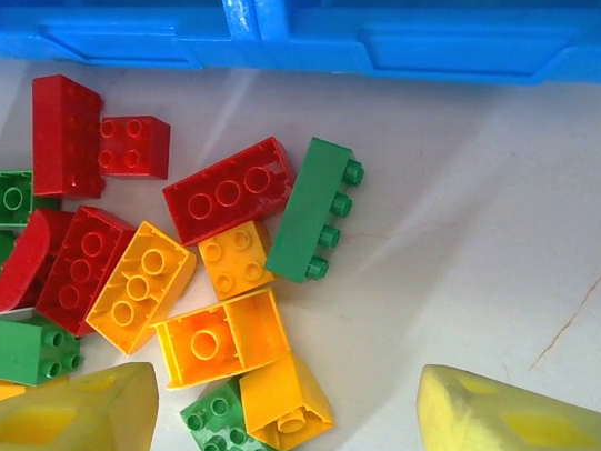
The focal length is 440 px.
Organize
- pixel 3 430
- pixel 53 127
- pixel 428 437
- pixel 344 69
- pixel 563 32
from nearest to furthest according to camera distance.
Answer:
pixel 3 430
pixel 428 437
pixel 563 32
pixel 344 69
pixel 53 127

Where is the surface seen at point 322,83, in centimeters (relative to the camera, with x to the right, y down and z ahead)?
(1.1, -7.3, 22.7)

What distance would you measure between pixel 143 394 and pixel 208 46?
0.152 m

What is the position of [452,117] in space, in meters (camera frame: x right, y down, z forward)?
(0.073, -0.052, 0.213)

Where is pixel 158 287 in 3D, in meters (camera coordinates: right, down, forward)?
(-0.074, 0.032, 0.222)

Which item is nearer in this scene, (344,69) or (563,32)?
(563,32)

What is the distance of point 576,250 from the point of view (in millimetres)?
200

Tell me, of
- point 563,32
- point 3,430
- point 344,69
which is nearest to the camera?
point 3,430

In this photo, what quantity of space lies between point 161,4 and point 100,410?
241 millimetres

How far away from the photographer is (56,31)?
20.1 cm

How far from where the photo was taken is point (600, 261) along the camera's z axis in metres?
0.197

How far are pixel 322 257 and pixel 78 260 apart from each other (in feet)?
0.429

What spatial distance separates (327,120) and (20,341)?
198 millimetres

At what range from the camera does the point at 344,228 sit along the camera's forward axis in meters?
0.221

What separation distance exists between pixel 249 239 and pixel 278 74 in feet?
0.299

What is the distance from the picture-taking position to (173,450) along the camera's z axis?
0.235 metres

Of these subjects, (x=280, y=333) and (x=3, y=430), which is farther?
(x=280, y=333)

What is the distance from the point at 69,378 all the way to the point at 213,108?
0.178m

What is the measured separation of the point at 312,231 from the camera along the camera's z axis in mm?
193

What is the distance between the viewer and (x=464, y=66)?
0.596 feet

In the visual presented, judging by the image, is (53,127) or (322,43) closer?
(322,43)

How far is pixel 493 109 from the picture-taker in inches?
8.25

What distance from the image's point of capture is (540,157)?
0.671 feet
